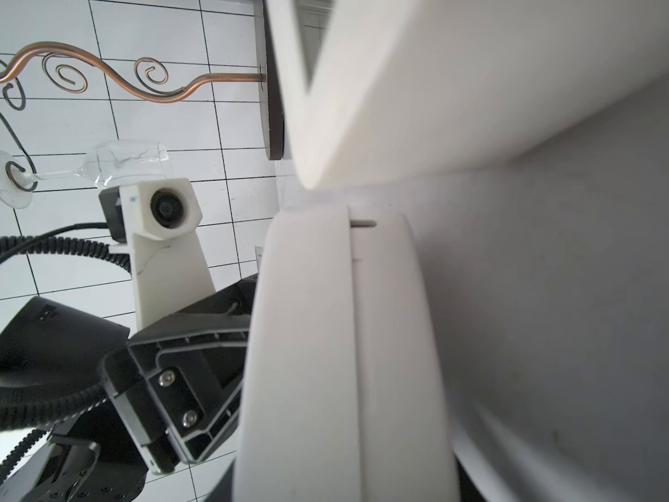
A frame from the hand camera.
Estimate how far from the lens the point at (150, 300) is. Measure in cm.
16.2 cm

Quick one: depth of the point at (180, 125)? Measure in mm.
547 mm

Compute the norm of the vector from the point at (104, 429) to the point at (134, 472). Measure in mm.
37 mm

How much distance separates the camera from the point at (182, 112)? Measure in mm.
544 mm

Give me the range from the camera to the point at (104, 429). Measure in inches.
8.3 in

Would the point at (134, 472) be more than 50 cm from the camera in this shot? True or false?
false

